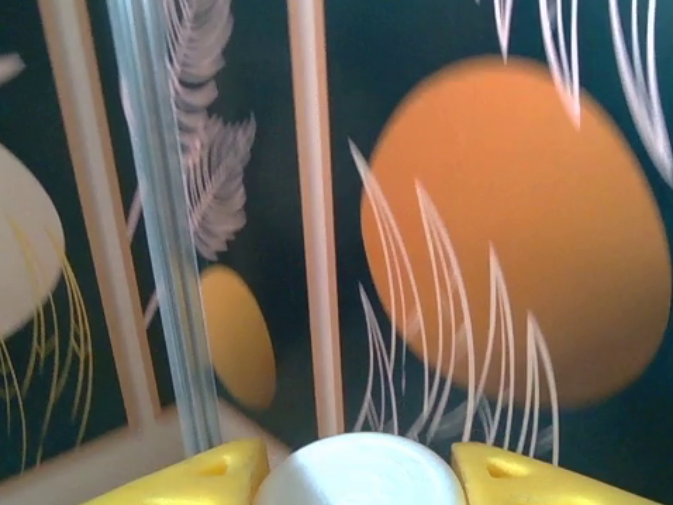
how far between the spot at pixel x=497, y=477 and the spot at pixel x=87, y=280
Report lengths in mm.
645 millimeters.
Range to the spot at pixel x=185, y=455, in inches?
30.8 inches.
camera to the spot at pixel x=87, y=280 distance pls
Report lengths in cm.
64.2 centimeters.
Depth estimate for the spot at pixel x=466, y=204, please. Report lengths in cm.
37.0 centimeters.
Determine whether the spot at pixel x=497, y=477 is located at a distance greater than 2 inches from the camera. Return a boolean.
True
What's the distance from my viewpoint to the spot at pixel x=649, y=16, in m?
0.263 meters.
